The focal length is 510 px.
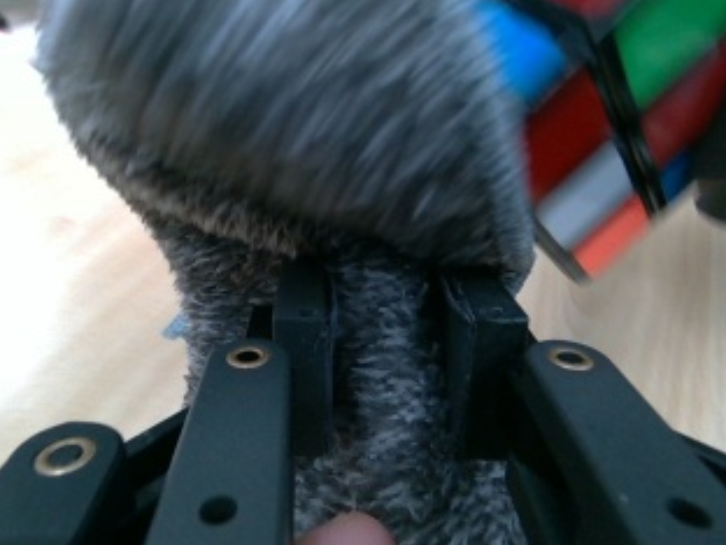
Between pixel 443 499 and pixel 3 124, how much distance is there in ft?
1.079

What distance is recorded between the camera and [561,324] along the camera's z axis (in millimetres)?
209

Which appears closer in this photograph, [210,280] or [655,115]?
[655,115]

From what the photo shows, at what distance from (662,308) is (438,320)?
0.173 metres

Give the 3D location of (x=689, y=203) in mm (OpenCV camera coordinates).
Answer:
(177, -37, 287)

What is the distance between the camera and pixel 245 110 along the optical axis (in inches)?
2.77

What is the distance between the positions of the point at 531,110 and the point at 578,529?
5.4 cm

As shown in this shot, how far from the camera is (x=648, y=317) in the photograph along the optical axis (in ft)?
0.715

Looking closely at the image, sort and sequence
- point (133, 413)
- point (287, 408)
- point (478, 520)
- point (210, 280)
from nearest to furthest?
1. point (287, 408)
2. point (478, 520)
3. point (210, 280)
4. point (133, 413)

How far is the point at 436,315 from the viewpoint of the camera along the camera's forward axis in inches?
3.63

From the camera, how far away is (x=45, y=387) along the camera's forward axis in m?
0.162

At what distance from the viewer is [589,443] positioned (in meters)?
0.057

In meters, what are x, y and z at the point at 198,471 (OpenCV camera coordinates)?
(-0.017, 0.021, 0.052)

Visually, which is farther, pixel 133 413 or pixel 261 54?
pixel 133 413

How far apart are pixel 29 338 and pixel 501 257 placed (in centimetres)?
17.3

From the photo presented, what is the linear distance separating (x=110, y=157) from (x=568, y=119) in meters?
0.073

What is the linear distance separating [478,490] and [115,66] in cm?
8.8

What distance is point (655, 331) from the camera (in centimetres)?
21.2

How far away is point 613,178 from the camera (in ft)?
0.276

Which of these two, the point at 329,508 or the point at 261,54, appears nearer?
the point at 261,54

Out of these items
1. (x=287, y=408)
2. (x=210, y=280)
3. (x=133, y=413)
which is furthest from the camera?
(x=133, y=413)

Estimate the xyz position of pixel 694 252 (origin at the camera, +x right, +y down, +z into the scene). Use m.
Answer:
(0.159, -0.010, 0.254)

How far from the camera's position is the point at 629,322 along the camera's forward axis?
0.703 ft
